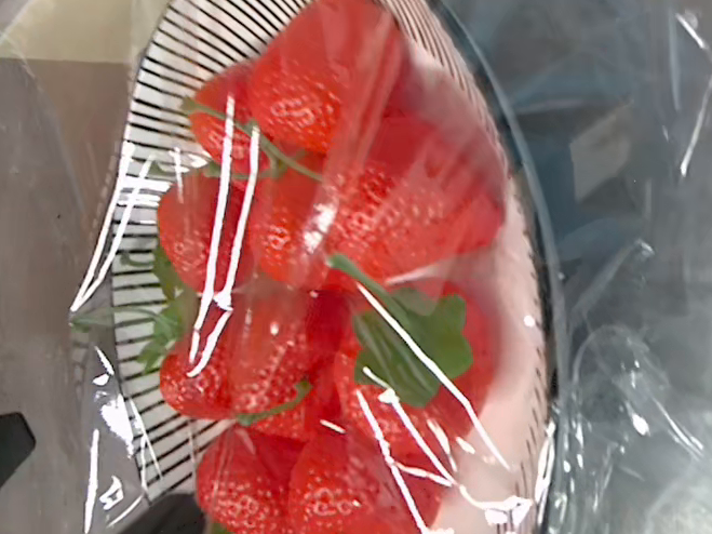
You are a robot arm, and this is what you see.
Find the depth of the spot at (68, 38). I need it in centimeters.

approx. 33.5 centimeters

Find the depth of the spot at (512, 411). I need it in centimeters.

approx. 18.2 centimeters

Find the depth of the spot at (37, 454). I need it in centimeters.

approx. 52.2 centimeters

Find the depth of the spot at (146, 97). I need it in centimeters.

approx. 27.8 centimeters

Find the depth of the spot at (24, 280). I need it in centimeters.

approx. 52.2 centimeters

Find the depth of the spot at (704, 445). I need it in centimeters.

approx. 16.0 centimeters

